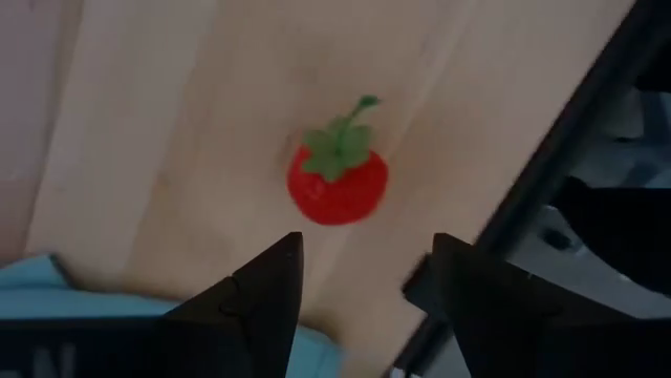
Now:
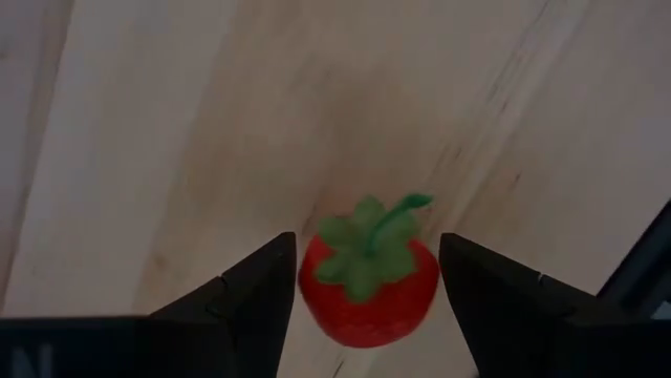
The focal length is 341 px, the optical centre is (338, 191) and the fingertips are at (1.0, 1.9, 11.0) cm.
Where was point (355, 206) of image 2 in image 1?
[323, 127]
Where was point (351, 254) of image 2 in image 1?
[325, 153]
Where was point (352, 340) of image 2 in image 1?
[324, 217]
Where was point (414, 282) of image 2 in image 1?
[370, 173]
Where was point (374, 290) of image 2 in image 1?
[341, 173]
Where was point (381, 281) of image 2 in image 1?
[346, 168]
